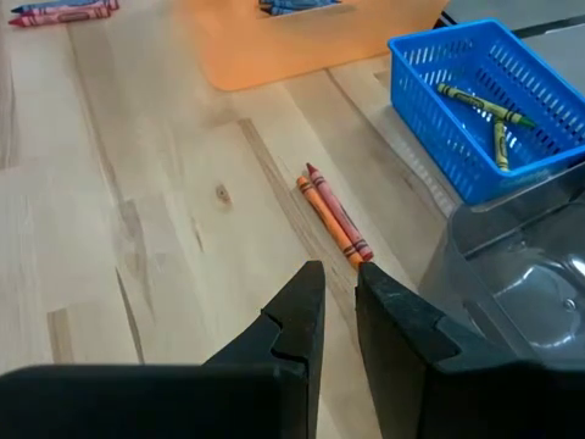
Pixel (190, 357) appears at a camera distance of 23.4 centimetres.
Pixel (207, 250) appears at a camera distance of 27.2 centimetres.
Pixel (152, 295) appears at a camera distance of 25.4 centimetres.
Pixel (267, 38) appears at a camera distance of 32.5 centimetres.
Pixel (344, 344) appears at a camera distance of 24.1 centimetres.
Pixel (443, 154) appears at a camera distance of 30.2 centimetres.
